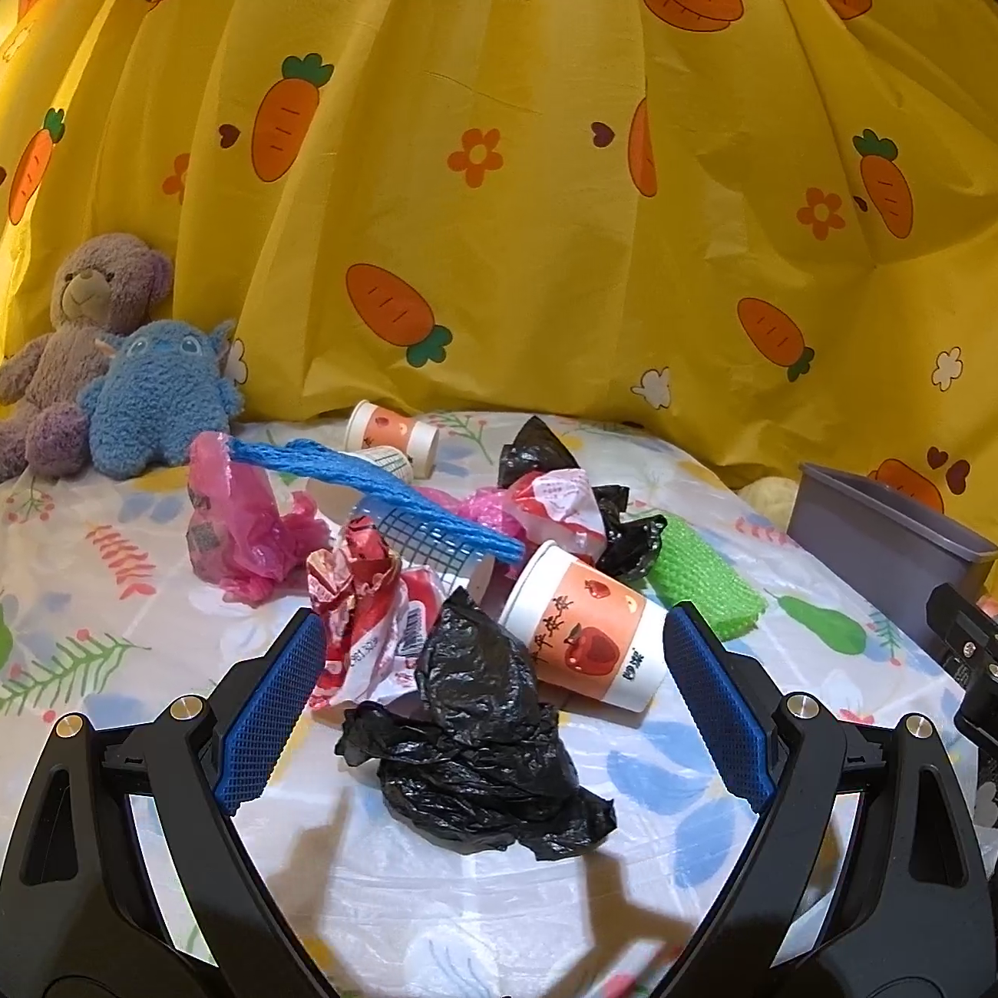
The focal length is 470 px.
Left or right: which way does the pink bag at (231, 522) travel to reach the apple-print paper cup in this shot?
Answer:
right
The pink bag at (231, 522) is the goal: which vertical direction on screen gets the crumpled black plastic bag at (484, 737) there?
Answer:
up
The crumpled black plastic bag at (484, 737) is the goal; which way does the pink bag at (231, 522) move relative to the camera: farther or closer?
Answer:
closer
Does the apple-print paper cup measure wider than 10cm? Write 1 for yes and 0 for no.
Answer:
0
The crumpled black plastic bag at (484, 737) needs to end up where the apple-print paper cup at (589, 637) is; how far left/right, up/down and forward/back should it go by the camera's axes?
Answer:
4.6cm to the right, 2.0cm up, 5.3cm forward
